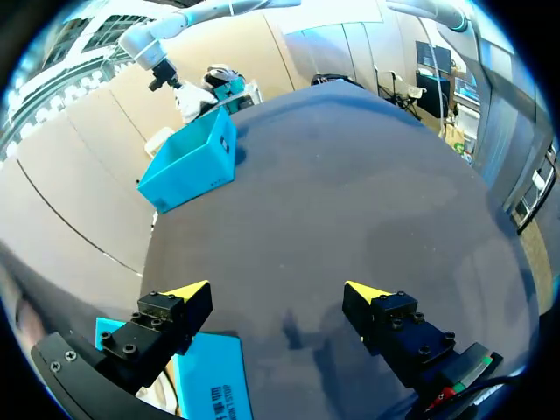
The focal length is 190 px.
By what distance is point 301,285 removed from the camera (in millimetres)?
285

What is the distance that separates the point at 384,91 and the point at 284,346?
8.175 ft

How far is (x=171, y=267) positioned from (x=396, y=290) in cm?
49.0

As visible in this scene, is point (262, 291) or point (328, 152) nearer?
point (262, 291)

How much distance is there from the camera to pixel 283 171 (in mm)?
471

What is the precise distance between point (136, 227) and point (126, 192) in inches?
15.90

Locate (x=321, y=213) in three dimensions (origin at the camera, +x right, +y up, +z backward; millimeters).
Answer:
(84, 3, -355)

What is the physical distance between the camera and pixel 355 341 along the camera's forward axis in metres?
0.203

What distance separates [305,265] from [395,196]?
0.741 ft

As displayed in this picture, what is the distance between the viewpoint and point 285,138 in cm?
56.9

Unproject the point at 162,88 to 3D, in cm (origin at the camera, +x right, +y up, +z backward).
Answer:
(-156.4, 169.1, -168.7)

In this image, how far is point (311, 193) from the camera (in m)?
0.394

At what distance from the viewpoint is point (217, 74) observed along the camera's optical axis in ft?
4.360

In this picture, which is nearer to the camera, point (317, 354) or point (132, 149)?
point (317, 354)

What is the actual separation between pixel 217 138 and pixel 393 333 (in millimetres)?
556

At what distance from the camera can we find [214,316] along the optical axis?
0.963 ft

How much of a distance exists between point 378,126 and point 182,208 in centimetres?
66.8

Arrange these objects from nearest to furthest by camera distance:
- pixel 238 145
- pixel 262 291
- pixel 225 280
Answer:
pixel 262 291
pixel 225 280
pixel 238 145

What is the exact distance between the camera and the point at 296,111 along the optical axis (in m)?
0.686

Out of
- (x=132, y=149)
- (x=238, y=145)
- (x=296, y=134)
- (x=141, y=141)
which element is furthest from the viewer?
(x=141, y=141)

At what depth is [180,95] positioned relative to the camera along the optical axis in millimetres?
412

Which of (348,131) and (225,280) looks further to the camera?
(348,131)

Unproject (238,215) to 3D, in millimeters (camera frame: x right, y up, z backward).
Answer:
(-94, -3, -427)
